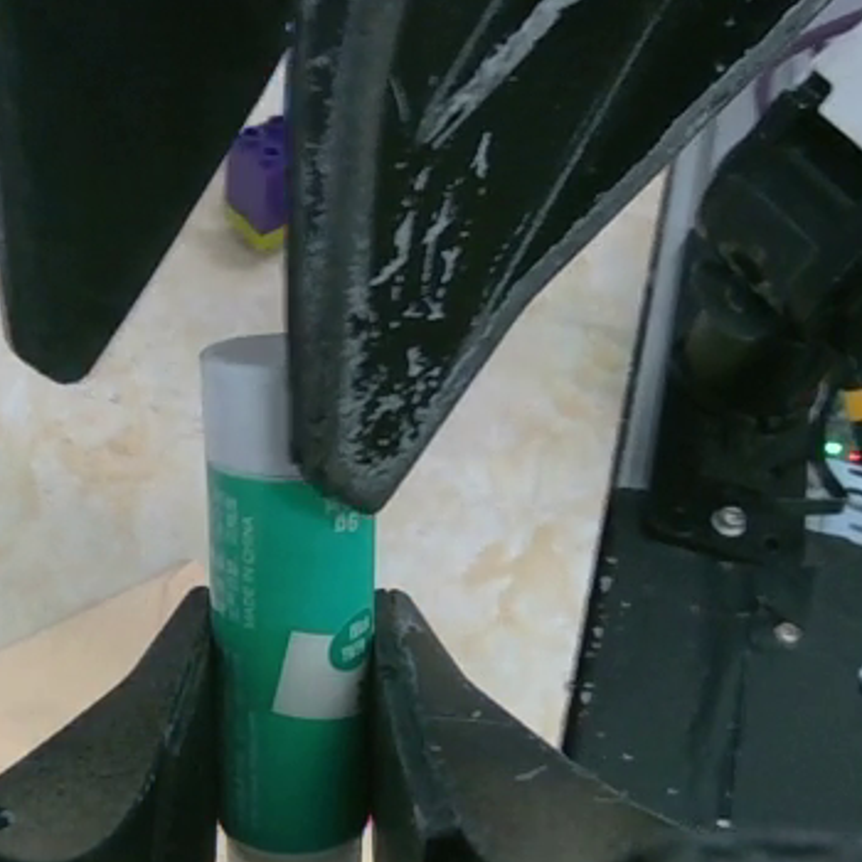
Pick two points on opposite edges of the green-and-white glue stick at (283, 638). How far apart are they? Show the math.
Physical size: about 1.7 cm
Opposite edges: (217, 641), (370, 635)
Size in pixels = sqrt((370 - 217)^2 + (641 - 635)^2) = 153 px
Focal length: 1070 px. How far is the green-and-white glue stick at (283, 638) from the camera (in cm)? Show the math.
Depth = focal length * physical size / size in pixels = 1070 * 1.7 / 153 = 11.9 cm
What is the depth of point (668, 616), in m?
0.44
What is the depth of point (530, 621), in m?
0.44
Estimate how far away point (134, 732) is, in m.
0.10
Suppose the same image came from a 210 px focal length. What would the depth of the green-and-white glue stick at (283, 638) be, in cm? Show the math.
Depth = focal length * physical size / size in pixels = 210 * 1.7 / 153 = 2.3 cm
